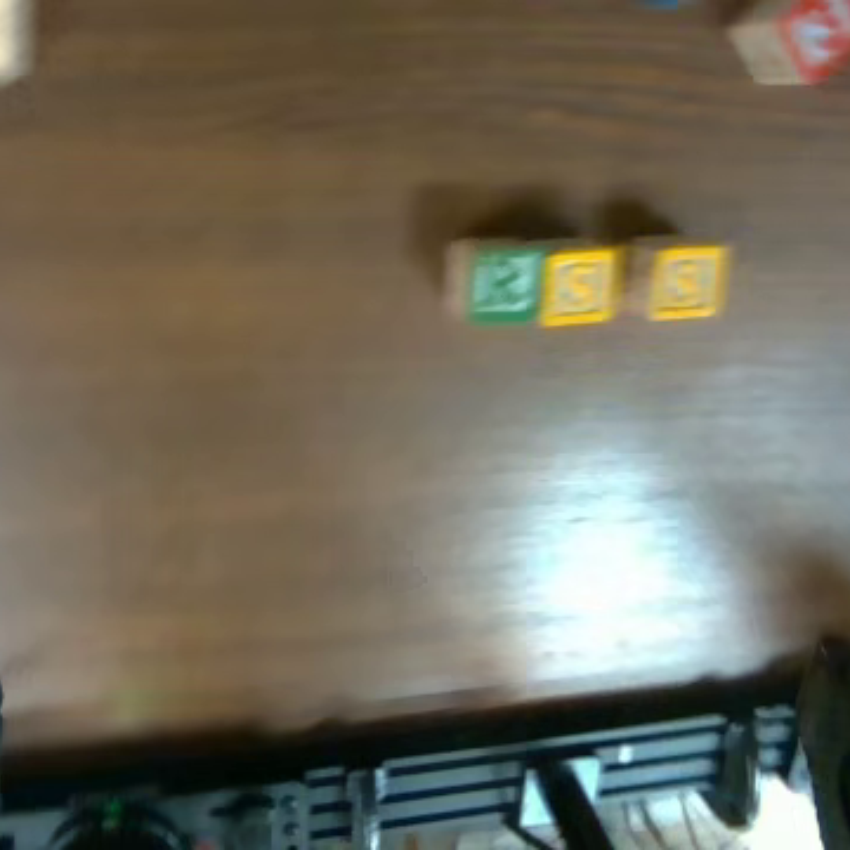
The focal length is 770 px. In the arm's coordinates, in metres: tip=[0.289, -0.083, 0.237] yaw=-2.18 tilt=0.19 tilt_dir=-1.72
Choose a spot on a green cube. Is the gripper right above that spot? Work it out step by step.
Green cube: at (504, 298)
Where the gripper would land: (275, 291)
Error right in the picture ≈ 0.092 m
Error up in the picture ≈ 0.001 m
Picture right, in the arm's axes = (cos(yaw), sin(yaw)) = (cos(-2.18), sin(-2.18)) = (-0.572, -0.820)
Picture up, in the arm's axes = (-sin(yaw), cos(yaw)) = (0.820, -0.572)
Move = error right * picture right + error up * picture up = 0.092 * (-0.572, -0.820) + 0.001 * (0.820, -0.572) = (-0.052, -0.076) m
Target = tip + move = (0.289, -0.083) + (-0.052, -0.076) = (0.237, -0.159) m
Distance to move = sqrt((-0.052)^2 + (-0.076)^2) = 0.092 m
Lined up (within 0.02 m)? 0.092 >= 0.02, so no
